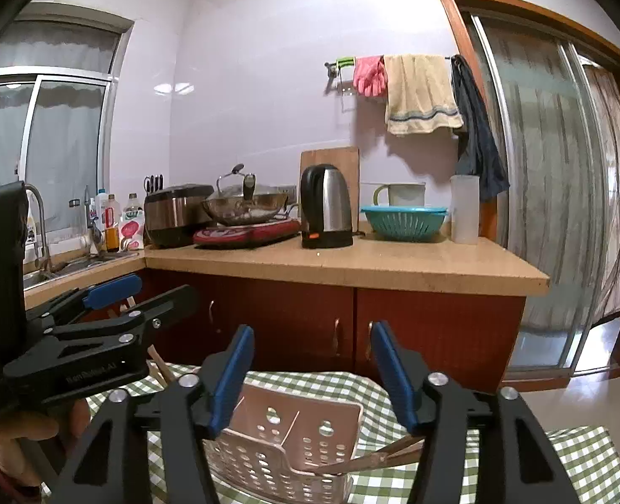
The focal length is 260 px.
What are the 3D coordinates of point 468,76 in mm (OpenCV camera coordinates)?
(604, -686, 676)

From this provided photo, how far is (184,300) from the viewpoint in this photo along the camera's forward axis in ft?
0.49

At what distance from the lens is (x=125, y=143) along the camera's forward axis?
1.12 meters

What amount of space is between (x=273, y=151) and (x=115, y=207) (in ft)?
2.67

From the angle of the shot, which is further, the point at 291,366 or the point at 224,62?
the point at 224,62

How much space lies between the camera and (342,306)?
53.4 centimetres

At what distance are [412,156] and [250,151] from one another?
0.76 m

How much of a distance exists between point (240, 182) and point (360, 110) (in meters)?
0.60

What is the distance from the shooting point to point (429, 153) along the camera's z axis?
0.90 meters

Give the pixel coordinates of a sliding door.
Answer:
(540,191)

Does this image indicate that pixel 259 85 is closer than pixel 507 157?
No

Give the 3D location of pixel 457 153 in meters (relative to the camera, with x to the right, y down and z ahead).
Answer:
(0.579, -0.396, 0.849)

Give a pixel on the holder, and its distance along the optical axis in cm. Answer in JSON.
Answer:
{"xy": [292, 436], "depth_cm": 22.5}

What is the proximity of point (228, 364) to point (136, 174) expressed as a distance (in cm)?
160.0

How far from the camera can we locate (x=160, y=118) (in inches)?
51.77

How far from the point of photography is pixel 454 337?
1.482 feet

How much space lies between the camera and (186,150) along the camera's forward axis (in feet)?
4.48

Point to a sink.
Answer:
(58, 271)

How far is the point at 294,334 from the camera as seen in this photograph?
0.59m

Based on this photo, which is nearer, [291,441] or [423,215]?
[291,441]
